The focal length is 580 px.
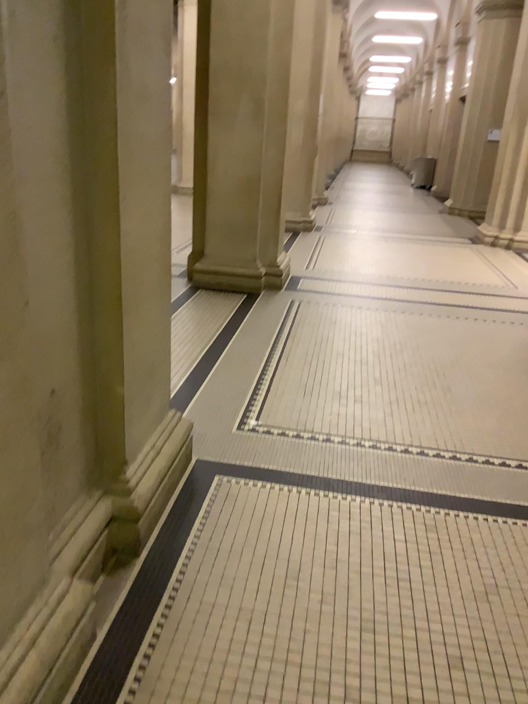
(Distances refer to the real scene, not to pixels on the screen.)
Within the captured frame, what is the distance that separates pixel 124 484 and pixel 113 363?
1.57 feet

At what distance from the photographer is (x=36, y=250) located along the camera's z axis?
57.4 inches

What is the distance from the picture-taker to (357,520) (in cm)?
242

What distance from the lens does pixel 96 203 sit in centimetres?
180

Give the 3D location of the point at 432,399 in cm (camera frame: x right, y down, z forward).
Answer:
(104, 34, 361)

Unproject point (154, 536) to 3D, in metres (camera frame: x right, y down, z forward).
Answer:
(-0.42, 0.73, 2.23)

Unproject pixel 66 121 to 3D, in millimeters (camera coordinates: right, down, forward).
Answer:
(-542, -614, 1606)

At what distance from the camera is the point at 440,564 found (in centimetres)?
220

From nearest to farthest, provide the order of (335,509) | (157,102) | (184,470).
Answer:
(157,102), (335,509), (184,470)

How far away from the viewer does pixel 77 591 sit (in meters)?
1.67

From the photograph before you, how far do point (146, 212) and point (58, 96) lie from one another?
58 centimetres

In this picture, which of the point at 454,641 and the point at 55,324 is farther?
the point at 454,641

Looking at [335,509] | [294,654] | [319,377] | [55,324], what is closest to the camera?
[55,324]

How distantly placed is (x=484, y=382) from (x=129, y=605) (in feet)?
9.38

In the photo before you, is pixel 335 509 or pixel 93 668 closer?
pixel 93 668

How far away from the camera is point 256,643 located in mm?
1793

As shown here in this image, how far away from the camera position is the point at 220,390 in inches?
139

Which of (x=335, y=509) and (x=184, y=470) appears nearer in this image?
(x=335, y=509)

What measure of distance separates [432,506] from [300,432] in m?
0.81

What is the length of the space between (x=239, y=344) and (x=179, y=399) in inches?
39.5

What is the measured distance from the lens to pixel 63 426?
1.79 metres

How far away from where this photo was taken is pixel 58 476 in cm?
177

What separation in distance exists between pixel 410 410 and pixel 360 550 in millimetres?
1354
